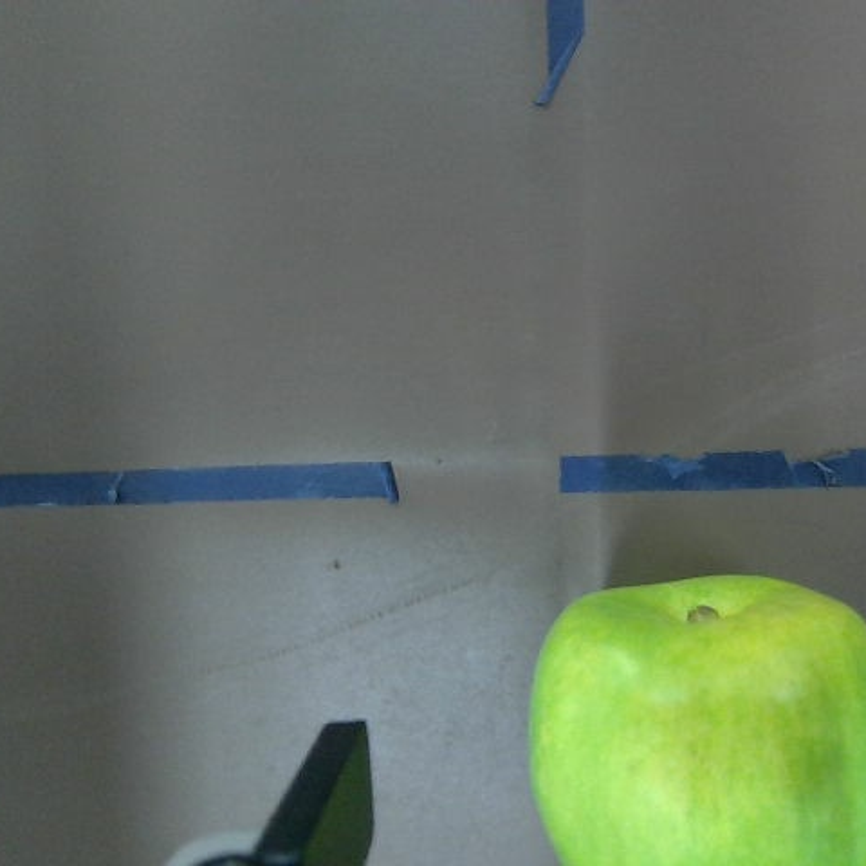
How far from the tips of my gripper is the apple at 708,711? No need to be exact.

2 centimeters

